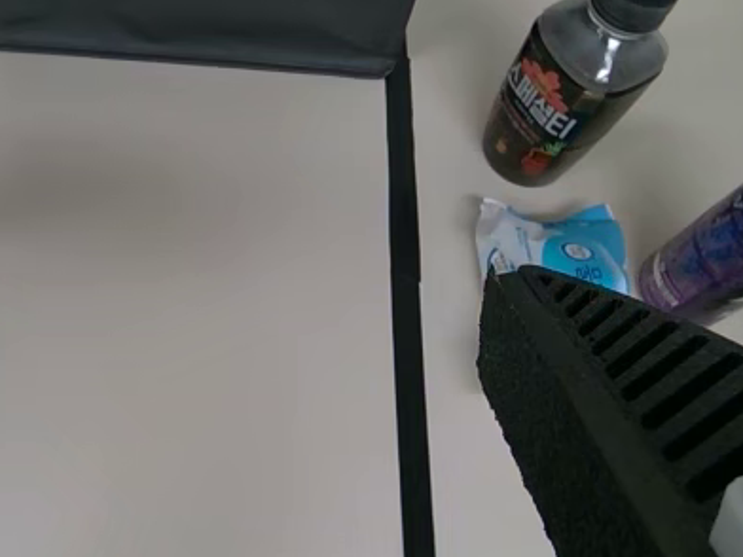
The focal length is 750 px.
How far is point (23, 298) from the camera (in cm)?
44.6
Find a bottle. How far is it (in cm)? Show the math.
Pixel: (592, 53)
Edges: (534, 25), (626, 108)
Size in pixels = sqrt((626 - 534)^2 + (108 - 25)^2) = 124 px
Actual size ≈ 6.9 cm
Depth = focal length * actual size / size in pixels = 750 * 6.9 / 124 = 41.7 cm
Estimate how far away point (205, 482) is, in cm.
41.1
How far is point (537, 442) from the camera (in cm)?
9.3
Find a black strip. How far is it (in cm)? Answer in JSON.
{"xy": [402, 180], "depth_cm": 50.4}
